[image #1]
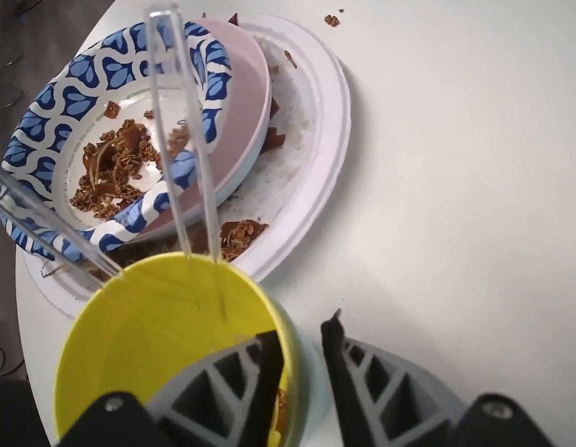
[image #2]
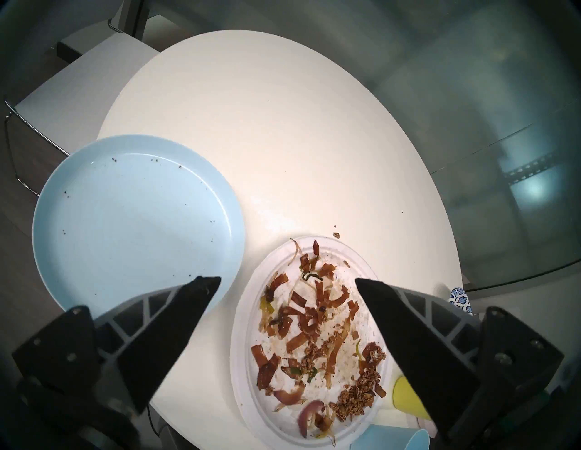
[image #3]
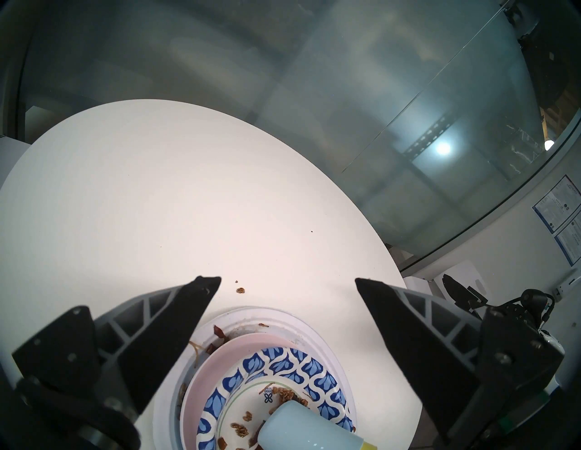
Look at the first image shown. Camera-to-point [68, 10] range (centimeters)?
228.8 cm
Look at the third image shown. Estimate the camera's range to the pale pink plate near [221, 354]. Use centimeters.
21.1 cm
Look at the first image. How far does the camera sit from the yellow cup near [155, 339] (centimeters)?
15.3 cm
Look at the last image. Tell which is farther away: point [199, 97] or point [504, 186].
point [504, 186]
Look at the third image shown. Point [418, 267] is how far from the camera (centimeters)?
188.0 cm
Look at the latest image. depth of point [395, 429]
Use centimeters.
30.1 cm
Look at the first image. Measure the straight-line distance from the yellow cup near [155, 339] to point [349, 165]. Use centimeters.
14.5 cm
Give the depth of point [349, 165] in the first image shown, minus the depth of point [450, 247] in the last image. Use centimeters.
-145.9 cm
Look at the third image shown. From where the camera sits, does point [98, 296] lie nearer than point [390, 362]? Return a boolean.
true
